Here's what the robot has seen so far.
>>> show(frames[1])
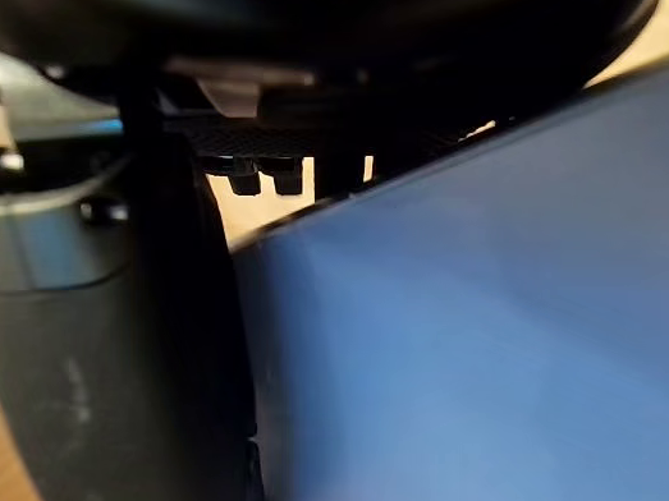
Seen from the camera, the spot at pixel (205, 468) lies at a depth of 65 mm.
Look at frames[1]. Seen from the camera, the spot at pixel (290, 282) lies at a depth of 72 mm.
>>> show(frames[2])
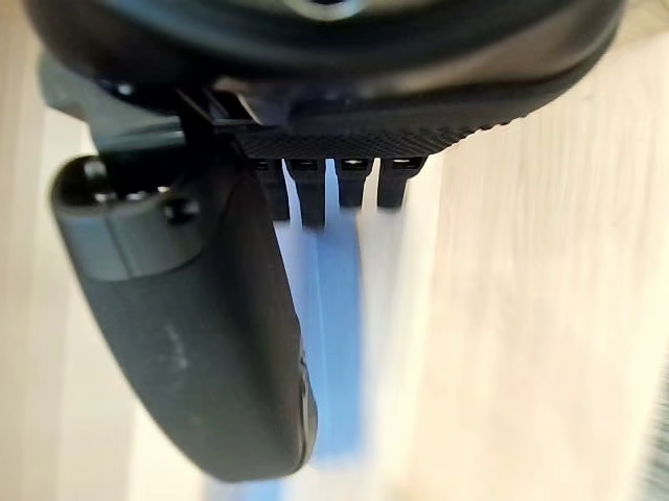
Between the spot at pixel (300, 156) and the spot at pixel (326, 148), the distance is 11 mm.
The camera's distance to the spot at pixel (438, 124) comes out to 65 mm.
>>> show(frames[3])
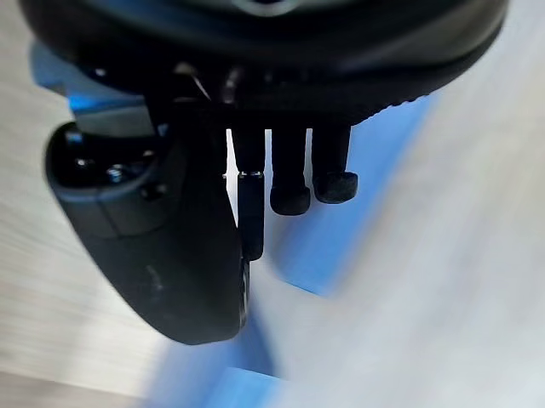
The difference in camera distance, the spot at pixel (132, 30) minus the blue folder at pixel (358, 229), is -126 mm.
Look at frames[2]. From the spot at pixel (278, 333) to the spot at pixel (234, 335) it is 13 mm.
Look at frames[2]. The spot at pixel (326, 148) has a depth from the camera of 76 mm.
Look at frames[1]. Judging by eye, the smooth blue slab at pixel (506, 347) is 55 mm from the camera.
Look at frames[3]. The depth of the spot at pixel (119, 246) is 52 mm.
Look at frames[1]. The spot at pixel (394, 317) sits 63 mm from the camera.
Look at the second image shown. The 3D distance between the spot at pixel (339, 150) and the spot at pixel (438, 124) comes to 24 mm.
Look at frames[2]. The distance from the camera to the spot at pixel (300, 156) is 84 mm.
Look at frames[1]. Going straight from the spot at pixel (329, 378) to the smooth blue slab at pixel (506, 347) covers 33 mm.
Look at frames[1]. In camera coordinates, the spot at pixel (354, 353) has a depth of 69 mm.
